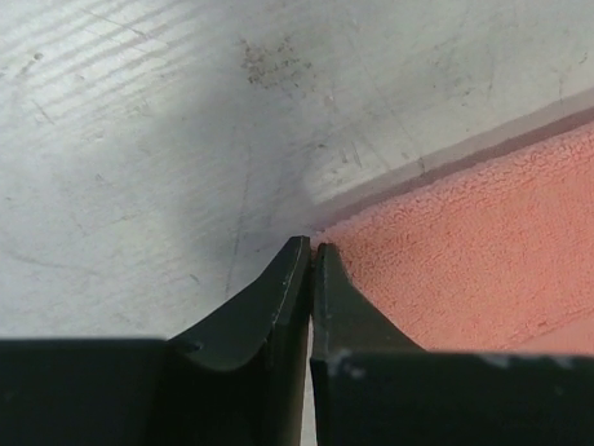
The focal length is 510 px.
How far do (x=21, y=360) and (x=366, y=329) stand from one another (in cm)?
5.8

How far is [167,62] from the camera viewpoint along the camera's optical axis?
136 millimetres

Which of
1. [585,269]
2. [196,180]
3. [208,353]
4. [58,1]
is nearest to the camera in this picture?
[208,353]

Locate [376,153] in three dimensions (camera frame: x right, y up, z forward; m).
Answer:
(0.024, 0.021, 0.154)

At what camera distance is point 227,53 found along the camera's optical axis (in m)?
0.137

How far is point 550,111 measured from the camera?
0.508ft

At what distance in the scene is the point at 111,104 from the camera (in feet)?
0.455

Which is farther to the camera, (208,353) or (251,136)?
(251,136)

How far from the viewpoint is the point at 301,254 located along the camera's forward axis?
0.428ft

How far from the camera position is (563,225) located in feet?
0.543

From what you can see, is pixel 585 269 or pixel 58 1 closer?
pixel 58 1

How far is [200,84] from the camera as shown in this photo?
0.139 meters

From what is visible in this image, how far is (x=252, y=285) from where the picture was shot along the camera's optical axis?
107 mm

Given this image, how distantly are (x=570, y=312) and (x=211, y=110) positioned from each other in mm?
144

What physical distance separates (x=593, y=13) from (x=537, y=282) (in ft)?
0.293

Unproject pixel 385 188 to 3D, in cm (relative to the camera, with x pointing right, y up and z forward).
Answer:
(2.8, 1.1, 15.9)

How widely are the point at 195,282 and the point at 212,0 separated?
84 millimetres

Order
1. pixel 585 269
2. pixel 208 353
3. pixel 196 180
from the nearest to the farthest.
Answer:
pixel 208 353 → pixel 196 180 → pixel 585 269

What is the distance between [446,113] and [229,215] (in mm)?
73

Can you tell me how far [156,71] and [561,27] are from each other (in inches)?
4.67

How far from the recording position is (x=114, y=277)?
160 millimetres

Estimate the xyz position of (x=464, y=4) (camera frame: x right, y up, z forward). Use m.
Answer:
(0.048, 0.062, 0.138)

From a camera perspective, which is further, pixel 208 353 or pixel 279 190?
pixel 279 190
